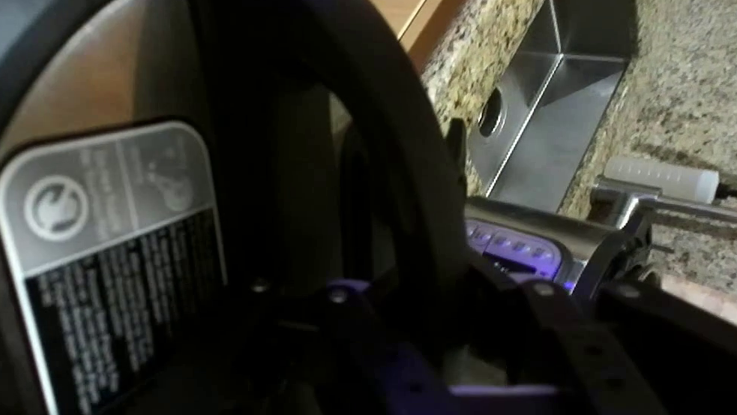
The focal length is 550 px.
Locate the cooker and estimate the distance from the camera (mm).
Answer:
[519,246], 459 mm

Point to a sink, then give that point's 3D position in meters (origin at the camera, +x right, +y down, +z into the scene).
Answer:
(555,103), at (0.360, -0.200, 1.090)

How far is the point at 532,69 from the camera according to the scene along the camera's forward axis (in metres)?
1.084

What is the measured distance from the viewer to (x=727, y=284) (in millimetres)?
916

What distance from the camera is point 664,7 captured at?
3.651ft

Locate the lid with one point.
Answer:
(112, 246)

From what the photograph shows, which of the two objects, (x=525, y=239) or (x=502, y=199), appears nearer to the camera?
(x=525, y=239)

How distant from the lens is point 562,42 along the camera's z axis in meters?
1.126

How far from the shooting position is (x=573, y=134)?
3.390 ft

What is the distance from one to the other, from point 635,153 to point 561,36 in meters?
0.273

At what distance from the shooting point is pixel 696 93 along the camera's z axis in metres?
1.135

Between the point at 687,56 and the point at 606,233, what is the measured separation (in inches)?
36.19

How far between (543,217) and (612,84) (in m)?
0.681

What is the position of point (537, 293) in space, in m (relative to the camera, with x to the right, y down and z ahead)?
(0.039, 0.020, 0.130)

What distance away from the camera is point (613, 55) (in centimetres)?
109.4

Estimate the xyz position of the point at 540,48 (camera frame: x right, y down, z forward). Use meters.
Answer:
(0.332, -0.309, 1.093)

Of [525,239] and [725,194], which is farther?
[725,194]

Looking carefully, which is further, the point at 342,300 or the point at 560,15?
the point at 560,15

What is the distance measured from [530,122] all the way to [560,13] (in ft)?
0.683

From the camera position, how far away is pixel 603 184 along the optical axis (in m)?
1.025
